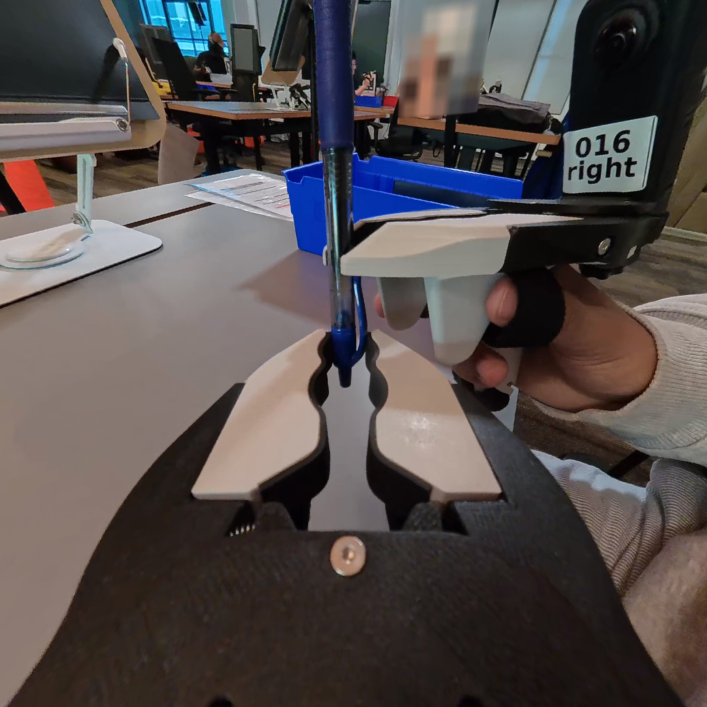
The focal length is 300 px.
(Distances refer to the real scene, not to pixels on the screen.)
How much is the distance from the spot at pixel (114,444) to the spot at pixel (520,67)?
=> 7.346 meters
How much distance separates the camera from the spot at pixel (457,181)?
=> 0.472 meters
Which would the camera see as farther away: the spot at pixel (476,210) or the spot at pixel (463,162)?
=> the spot at pixel (463,162)
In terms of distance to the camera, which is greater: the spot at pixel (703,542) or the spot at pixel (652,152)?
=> the spot at pixel (703,542)
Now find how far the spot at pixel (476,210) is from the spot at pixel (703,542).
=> 0.262 meters
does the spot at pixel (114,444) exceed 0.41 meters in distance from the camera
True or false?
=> false
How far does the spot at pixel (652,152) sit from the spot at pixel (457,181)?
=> 0.390 meters
